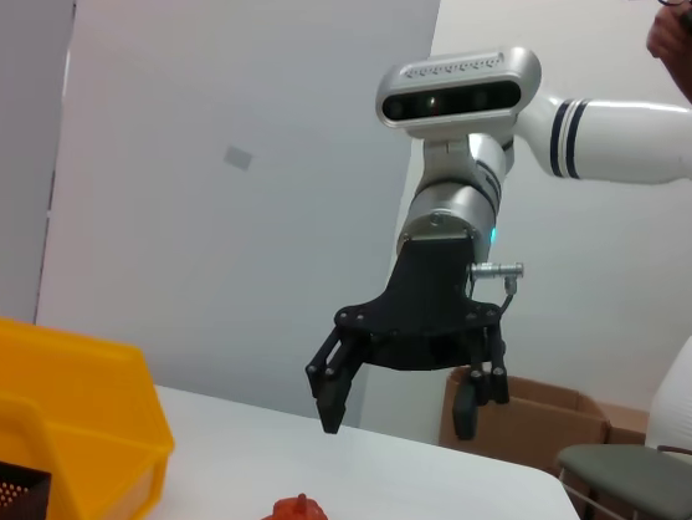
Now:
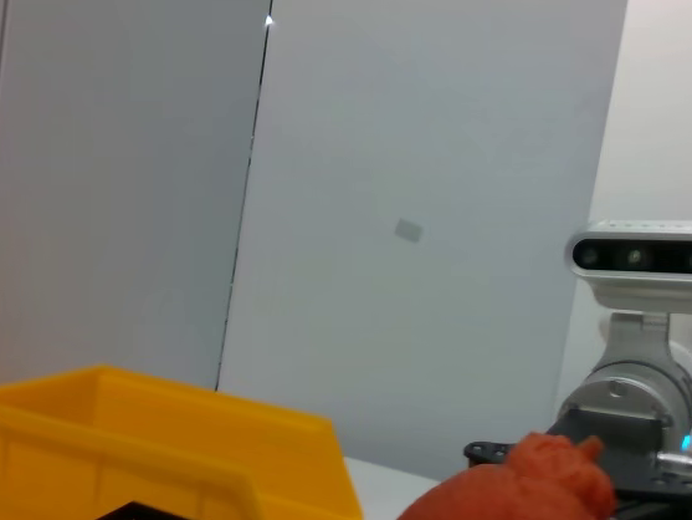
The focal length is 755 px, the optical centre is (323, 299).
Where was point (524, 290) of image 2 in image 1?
[352, 222]
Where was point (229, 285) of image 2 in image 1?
[45, 212]
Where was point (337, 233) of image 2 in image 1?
[164, 159]
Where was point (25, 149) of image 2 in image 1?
out of view
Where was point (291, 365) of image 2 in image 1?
[117, 297]
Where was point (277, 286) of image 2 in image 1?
[100, 214]
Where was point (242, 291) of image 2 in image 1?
[61, 219]
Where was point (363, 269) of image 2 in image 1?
[192, 198]
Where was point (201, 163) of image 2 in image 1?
[6, 76]
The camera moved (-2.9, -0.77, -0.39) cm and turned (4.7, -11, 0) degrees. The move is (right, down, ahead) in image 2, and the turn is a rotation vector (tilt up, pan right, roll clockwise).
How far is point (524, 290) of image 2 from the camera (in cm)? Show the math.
Match in image 1: (352, 222)
Lens distortion: small
With the camera's turn undone = (352, 222) rotated by (-4.7, 11, 0) degrees = (500, 283)
Shift in x = 500 − 524 = -24 px
Pixels from centre = 500 − 323 = 177 px
Depth = (focal length × move right − pixels from centre × move ahead) ÷ shift = (755 × (-2.9) − 177 × (-0.39)) ÷ (-24) = (-2189.5 − (-69.03)) ÷ (-24) = -2120.47 ÷ (-24) = 88.4 cm
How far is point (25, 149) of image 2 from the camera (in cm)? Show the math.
Match in image 1: out of view, so can't triangulate
Depth by eye ≈ 54.5 cm
